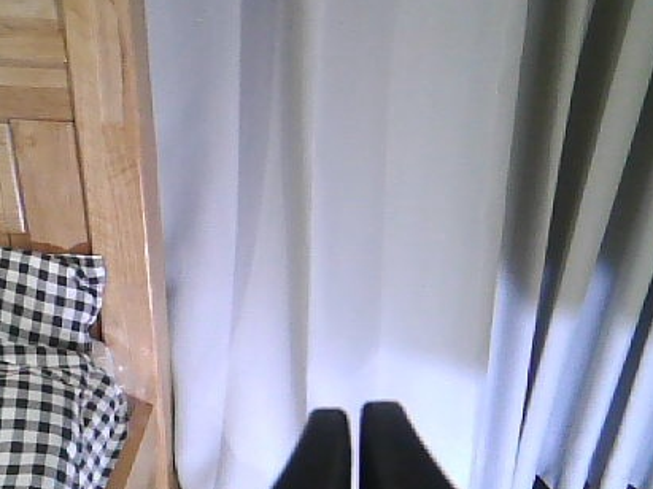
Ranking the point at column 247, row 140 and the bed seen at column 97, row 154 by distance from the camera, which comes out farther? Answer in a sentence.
The point at column 247, row 140 is further.
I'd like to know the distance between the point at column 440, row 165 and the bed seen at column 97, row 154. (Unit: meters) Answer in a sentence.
The distance is about 0.373 m.
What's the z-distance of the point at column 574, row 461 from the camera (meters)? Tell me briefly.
1.234 m from the camera.
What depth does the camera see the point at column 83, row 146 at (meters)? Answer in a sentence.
I'd estimate 0.794 m.
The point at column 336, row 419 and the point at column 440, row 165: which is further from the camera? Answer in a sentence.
The point at column 440, row 165 is farther.
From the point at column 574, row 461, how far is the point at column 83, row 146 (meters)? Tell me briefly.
Roughly 0.888 m in a straight line.
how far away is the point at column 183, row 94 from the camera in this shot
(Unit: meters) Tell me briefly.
Depth: 0.901 m.
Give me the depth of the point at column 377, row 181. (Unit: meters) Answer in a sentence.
Its depth is about 0.909 m.
